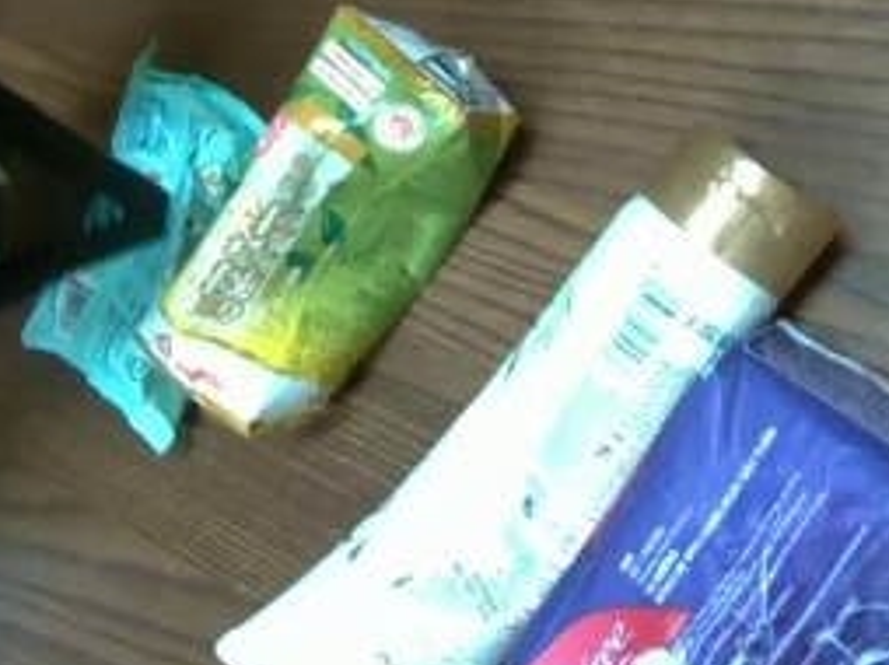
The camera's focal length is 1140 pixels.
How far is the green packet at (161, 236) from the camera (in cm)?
42.3
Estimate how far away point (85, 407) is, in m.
0.441
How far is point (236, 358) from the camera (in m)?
0.350
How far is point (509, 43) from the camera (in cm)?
37.6
